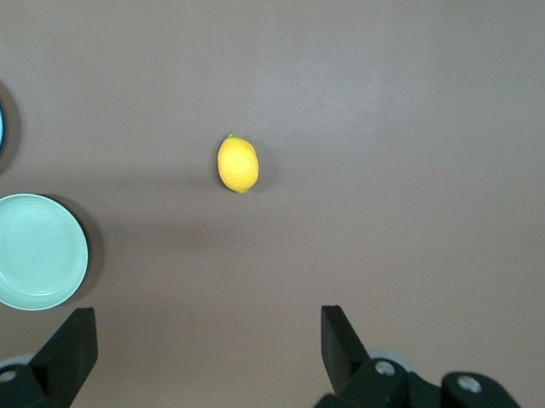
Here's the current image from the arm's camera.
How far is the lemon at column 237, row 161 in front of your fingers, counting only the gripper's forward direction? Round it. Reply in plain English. Depth-wise, along the approach, the lemon at column 237, row 161 lies in front of the fingers by 40 centimeters.
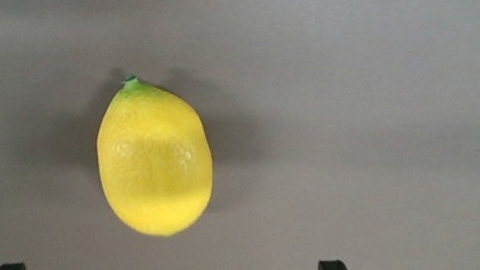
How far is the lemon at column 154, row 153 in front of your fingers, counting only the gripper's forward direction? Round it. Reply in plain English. Depth-wise, along the approach, the lemon at column 154, row 153 lies in front of the fingers by 8 centimeters.
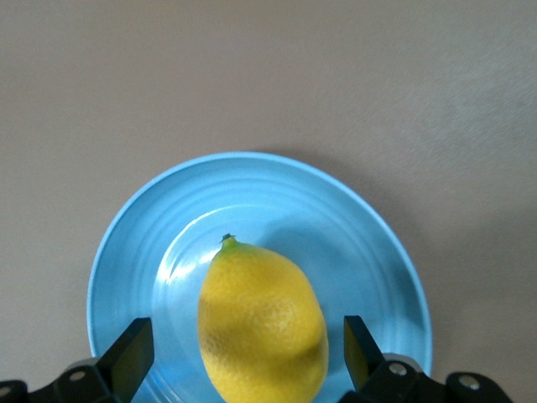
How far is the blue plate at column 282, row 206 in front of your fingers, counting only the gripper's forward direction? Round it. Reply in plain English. Depth-wise, along the approach, the blue plate at column 282, row 206 lies in front of the fingers by 2 centimeters.
